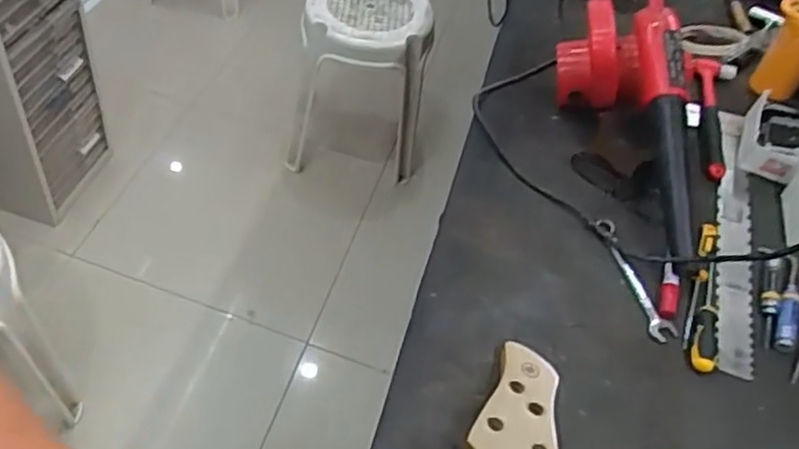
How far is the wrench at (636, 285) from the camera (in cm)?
77.1
